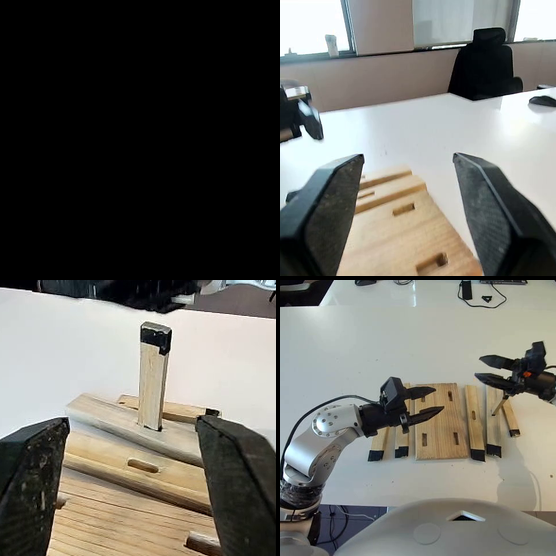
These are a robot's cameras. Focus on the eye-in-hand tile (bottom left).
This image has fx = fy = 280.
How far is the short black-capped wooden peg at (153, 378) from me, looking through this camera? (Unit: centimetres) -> 27.8 cm
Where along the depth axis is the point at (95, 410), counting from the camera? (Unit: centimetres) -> 33.5 cm
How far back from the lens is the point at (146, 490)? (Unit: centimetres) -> 25.6 cm
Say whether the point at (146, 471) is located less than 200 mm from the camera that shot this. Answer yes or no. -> No
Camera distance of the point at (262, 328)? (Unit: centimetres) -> 57.5 cm
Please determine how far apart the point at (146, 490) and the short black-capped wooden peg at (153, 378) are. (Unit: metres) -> 0.104 m
